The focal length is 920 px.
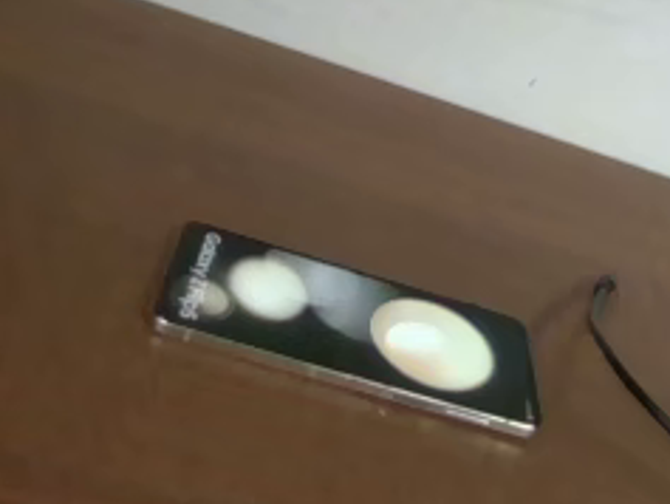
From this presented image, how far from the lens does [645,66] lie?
0.61 metres

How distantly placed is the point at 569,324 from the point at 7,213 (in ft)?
0.89

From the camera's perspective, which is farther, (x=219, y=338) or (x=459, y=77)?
(x=459, y=77)

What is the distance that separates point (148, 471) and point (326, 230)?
0.18 meters

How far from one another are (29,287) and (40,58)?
0.20 m

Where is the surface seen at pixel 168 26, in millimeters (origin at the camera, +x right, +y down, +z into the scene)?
(-110, -148, 594)

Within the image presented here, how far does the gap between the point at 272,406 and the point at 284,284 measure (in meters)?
0.07

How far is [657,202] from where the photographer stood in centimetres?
61.5

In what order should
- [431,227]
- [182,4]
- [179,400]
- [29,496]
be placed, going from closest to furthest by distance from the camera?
[29,496] → [179,400] → [431,227] → [182,4]

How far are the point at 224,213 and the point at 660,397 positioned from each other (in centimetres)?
22.4

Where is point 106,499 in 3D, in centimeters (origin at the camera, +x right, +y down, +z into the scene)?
(-7.2, 7.7, 29.7)

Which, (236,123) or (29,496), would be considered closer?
(29,496)

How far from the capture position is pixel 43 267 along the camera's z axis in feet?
1.22

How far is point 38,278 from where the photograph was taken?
367 millimetres

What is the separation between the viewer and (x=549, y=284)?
486mm

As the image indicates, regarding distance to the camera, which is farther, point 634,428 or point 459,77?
point 459,77

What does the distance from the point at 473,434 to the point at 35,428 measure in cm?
16.8

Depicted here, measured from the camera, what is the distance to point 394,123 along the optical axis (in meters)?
0.58

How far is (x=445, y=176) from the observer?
0.55 meters

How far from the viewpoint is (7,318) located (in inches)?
13.58

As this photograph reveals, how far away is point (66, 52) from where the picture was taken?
0.52 m

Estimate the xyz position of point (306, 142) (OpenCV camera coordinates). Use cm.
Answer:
(-1.6, -6.3, 52.5)

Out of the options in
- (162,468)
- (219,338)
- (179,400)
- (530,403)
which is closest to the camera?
(162,468)
